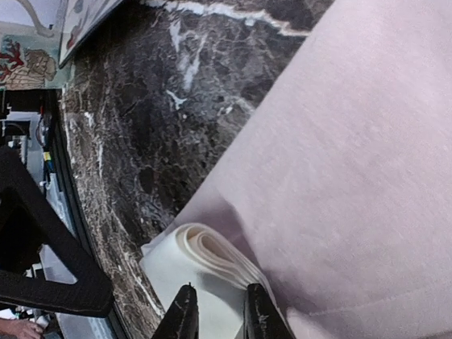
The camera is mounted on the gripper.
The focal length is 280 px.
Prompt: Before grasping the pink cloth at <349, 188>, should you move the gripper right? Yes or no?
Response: yes

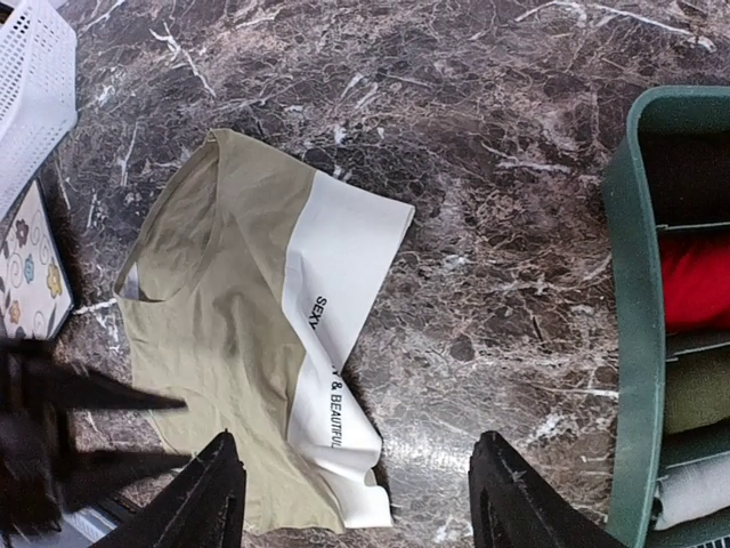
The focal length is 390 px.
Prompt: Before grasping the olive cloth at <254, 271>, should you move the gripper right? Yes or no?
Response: no

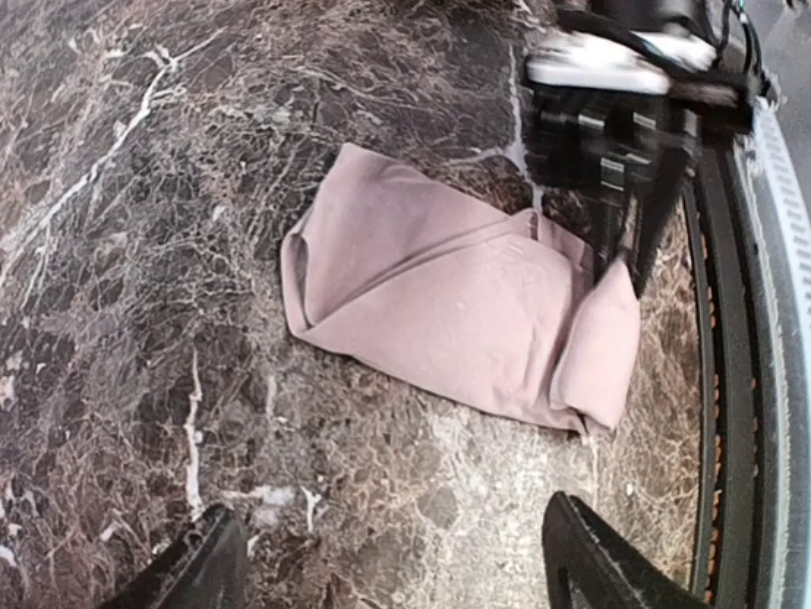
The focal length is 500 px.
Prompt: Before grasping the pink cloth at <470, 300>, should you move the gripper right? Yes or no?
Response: yes

